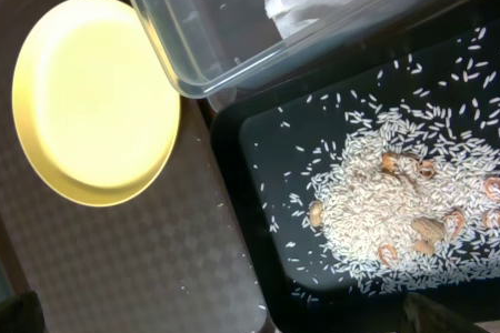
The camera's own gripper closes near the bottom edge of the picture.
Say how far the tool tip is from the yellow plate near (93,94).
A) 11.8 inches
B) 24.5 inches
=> A
